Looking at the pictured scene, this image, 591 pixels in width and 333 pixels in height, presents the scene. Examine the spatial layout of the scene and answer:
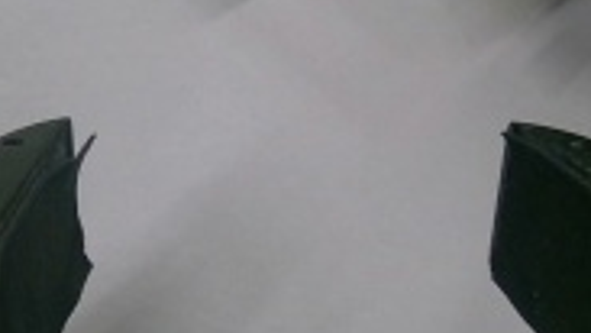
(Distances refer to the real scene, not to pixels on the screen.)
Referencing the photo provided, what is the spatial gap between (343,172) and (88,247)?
65 millimetres

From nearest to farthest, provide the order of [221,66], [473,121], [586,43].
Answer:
[221,66], [473,121], [586,43]

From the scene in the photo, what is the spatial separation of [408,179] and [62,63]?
0.291 feet

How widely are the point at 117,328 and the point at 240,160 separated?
0.164 feet

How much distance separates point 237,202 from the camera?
15.7cm

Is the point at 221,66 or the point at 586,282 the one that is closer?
the point at 586,282

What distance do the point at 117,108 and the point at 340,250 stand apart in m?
0.060

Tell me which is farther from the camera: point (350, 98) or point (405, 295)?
point (350, 98)

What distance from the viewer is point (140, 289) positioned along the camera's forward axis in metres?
0.137

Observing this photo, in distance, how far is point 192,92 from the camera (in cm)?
16.9

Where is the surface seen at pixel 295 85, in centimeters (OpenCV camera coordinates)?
(-0.1, -2.1, 18.2)

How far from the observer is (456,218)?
0.177 m

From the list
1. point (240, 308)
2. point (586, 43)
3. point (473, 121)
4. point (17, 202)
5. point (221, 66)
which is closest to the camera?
point (17, 202)

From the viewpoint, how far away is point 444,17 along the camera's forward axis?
21.8cm

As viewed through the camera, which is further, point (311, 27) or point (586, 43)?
point (586, 43)

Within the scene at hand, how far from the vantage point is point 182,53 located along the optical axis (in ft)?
0.572

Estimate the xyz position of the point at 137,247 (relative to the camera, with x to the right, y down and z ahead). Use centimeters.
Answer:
(-3.3, 1.7, 14.2)

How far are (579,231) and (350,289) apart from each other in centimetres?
7.3

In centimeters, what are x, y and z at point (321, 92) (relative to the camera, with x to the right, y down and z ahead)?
(0.6, -1.9, 18.4)

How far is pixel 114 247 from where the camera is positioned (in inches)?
5.51

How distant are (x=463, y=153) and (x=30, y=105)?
0.110m

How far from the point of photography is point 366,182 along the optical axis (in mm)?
173

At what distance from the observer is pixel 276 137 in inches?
6.71
